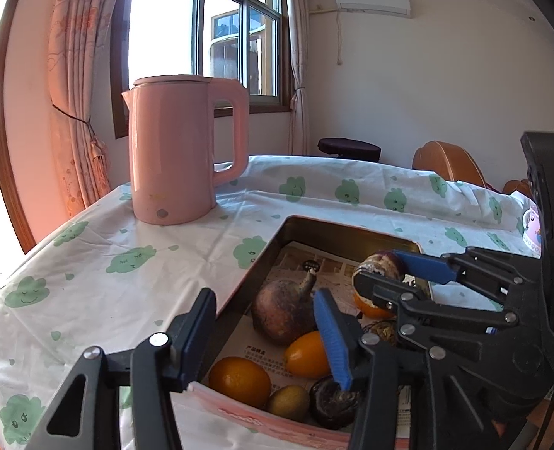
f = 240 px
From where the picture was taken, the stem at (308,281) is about 15.7 centimetres away.
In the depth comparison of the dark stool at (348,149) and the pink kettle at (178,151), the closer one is the pink kettle.
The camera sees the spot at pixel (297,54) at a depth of 182.0 centimetres.
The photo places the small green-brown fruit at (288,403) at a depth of 10.4 centimetres.
